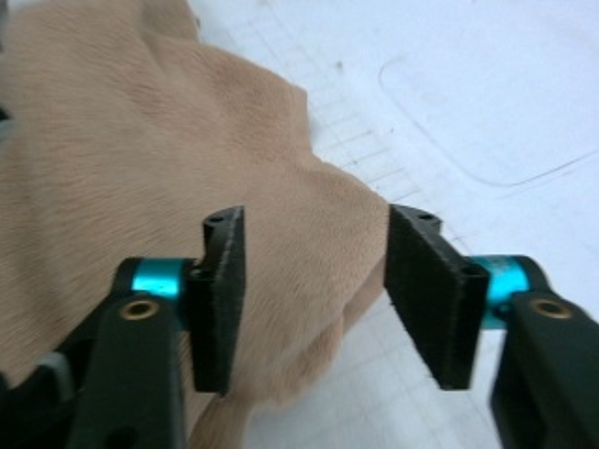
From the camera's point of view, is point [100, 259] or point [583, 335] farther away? Point [100, 259].
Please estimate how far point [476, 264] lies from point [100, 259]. 15.6 centimeters.
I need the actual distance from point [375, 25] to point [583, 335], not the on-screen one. 34.3 centimeters.
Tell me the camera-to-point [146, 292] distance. 7.5 centimeters.
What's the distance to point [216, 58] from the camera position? 26.4 centimeters.
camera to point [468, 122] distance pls 27.5 centimeters.
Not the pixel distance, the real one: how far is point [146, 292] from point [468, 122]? 25.7 centimeters.
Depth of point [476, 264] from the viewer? 7.9 centimeters.
